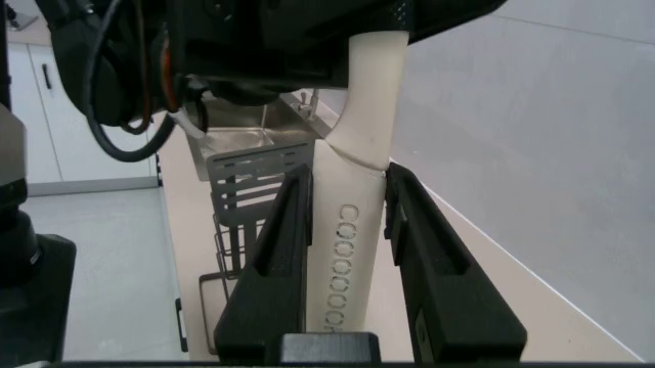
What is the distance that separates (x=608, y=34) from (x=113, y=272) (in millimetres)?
1593

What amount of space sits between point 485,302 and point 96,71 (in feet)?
0.813

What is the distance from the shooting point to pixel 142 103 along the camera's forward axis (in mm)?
237

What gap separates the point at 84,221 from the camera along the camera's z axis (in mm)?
1517

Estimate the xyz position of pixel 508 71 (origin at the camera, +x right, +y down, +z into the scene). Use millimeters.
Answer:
(337, -208, 613)

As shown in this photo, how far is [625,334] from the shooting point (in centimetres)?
48.8

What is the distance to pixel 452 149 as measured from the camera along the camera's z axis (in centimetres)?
74.4

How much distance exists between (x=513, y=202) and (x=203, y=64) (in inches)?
25.87

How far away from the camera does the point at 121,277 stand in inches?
50.59

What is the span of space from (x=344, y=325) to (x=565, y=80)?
0.592 metres

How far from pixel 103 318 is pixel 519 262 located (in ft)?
4.215

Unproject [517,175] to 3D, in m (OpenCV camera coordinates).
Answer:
(0.357, -0.015, 0.619)

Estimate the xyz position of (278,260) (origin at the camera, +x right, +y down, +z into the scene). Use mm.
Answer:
(-11, 19, 83)

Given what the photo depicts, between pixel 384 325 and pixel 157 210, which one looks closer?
pixel 384 325

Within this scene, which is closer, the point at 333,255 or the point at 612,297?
the point at 333,255

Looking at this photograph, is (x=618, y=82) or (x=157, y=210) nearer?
(x=618, y=82)

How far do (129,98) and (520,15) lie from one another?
2.093ft

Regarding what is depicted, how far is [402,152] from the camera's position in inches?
34.86

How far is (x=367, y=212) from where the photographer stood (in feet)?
0.375

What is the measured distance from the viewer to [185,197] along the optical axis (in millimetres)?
580

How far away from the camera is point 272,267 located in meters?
0.081

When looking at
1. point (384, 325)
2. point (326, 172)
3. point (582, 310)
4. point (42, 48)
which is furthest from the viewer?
point (42, 48)

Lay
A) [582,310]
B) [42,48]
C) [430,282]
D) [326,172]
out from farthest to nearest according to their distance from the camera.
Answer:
[42,48] > [582,310] > [326,172] > [430,282]
